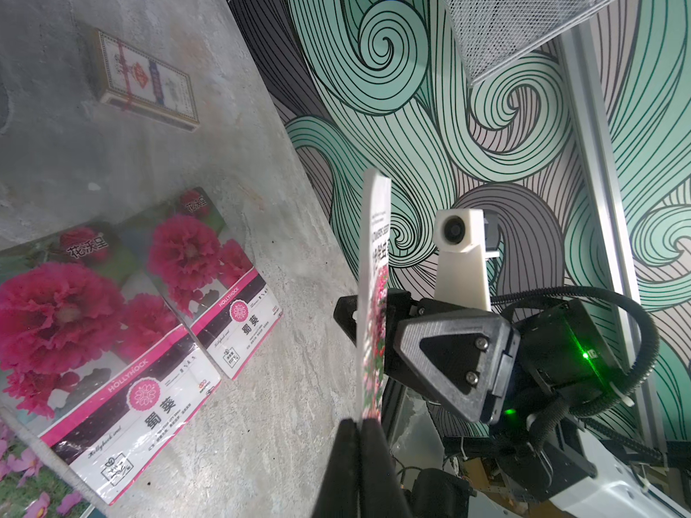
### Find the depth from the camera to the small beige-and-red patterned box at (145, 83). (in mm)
300 mm

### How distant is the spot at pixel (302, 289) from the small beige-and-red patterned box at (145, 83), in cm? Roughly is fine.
28 cm

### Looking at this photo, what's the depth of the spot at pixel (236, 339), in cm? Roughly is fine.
33 cm

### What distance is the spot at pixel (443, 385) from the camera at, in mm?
172 mm

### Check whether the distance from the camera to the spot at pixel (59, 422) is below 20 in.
yes

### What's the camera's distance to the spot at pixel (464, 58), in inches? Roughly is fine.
17 in

